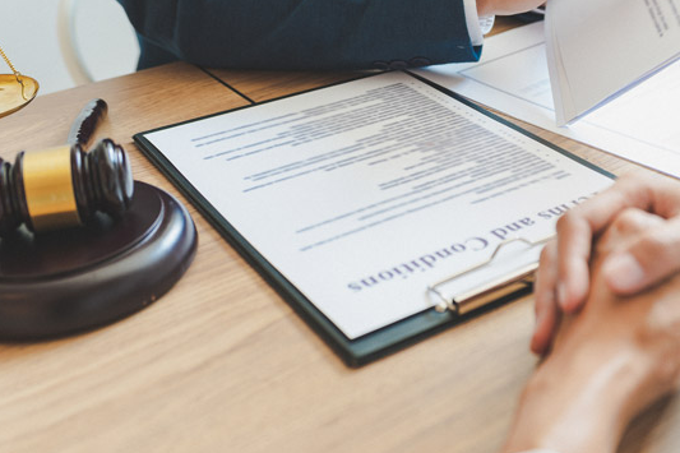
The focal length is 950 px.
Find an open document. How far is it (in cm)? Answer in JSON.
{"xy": [369, 195], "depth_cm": 59.7}
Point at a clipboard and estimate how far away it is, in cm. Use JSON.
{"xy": [436, 295], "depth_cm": 50.4}
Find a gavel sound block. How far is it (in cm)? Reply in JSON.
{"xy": [58, 248], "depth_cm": 51.1}
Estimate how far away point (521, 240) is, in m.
0.54
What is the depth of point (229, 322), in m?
0.50
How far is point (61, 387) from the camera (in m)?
0.46
